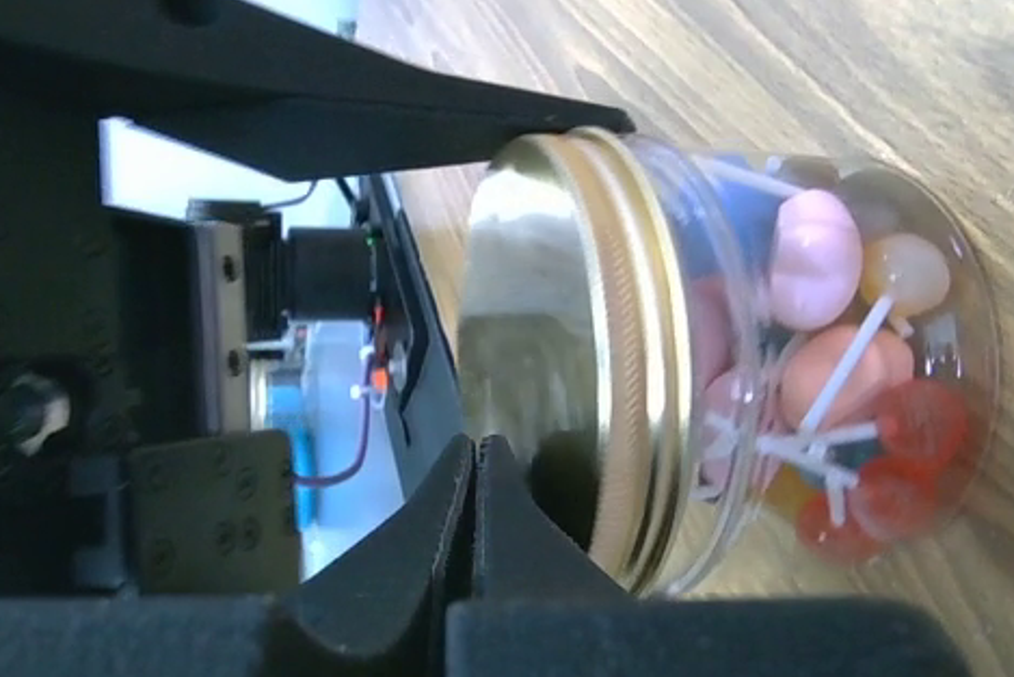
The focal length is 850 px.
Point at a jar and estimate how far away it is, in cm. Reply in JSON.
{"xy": [710, 338], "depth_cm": 11.8}
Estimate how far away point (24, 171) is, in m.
0.123
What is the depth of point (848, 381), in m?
0.126
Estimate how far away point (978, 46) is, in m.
0.140
